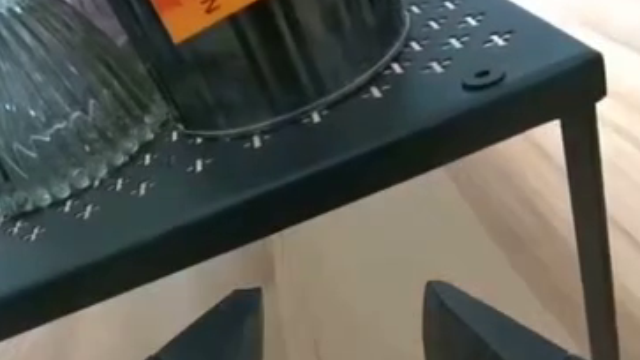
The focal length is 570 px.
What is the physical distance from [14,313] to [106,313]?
0.224 m

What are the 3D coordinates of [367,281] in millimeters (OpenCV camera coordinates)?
(23, 51, 285)

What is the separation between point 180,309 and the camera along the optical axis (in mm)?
315

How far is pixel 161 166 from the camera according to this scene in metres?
0.151

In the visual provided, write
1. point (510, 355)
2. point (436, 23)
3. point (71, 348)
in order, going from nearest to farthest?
point (510, 355)
point (436, 23)
point (71, 348)

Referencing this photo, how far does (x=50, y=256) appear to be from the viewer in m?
0.131

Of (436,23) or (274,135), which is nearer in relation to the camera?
(274,135)

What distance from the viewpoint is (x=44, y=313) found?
127 mm

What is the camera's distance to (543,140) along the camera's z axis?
0.328m

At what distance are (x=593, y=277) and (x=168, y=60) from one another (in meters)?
0.125

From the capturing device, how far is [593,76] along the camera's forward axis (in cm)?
12.3

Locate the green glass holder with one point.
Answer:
(18, 82)

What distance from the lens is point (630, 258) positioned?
9.69 inches

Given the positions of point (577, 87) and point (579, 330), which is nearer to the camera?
point (577, 87)

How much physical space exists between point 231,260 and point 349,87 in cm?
21.5

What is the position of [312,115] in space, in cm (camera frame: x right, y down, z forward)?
(-0.2, -1.6, 14.2)

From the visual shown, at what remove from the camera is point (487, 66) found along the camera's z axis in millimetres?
131

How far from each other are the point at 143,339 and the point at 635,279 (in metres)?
0.242
